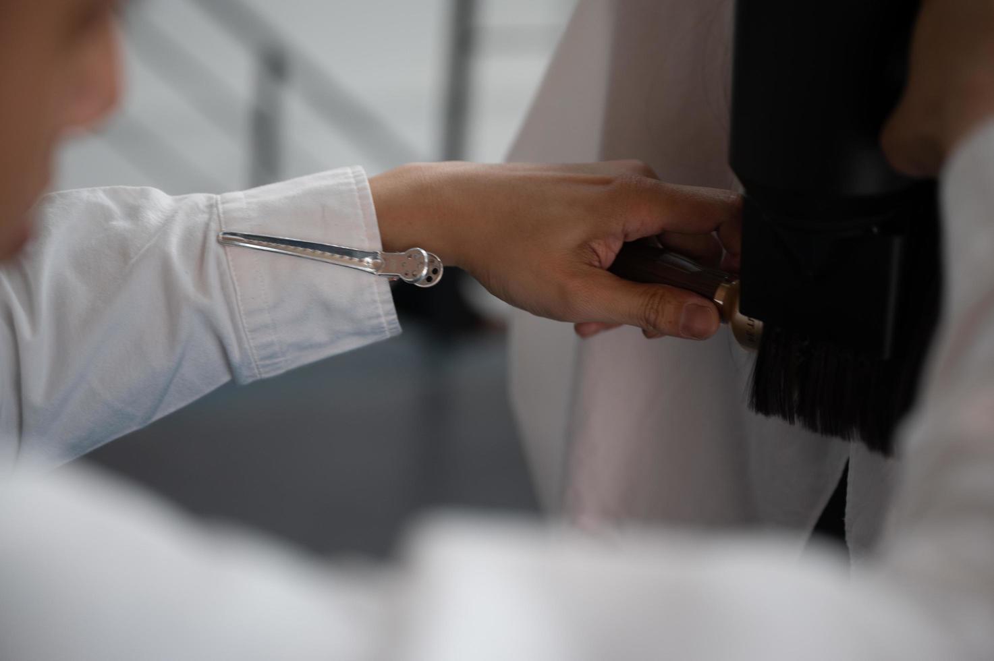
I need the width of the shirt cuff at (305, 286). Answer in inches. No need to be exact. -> Around 3 in across.
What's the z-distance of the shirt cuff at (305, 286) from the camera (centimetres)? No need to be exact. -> Maybe 61 cm.
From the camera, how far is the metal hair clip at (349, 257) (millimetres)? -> About 611 mm from the camera.
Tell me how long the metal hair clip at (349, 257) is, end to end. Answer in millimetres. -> About 103 mm.
